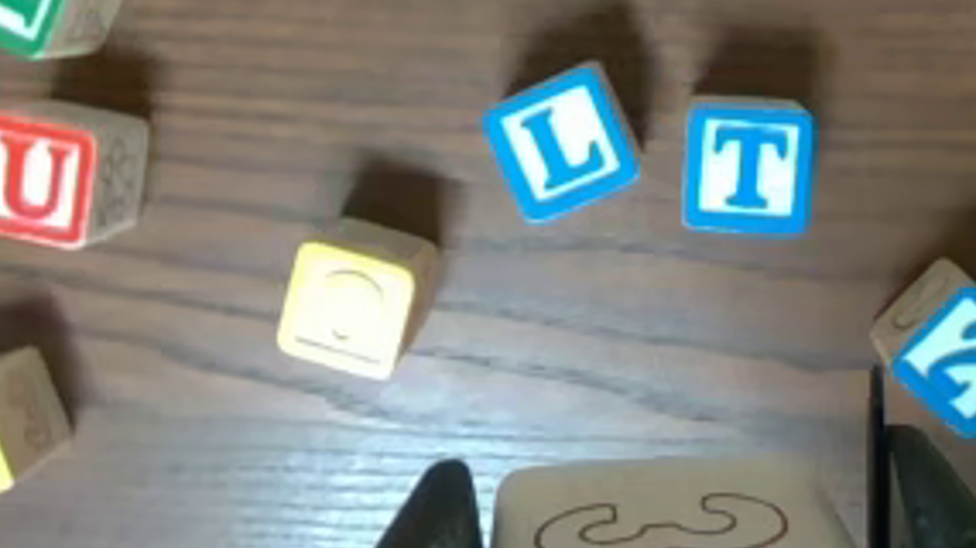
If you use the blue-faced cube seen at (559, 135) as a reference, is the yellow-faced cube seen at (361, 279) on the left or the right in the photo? left
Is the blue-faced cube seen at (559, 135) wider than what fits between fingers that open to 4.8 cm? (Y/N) N
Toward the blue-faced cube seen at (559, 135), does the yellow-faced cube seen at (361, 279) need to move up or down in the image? up
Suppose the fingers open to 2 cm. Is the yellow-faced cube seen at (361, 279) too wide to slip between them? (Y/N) Y
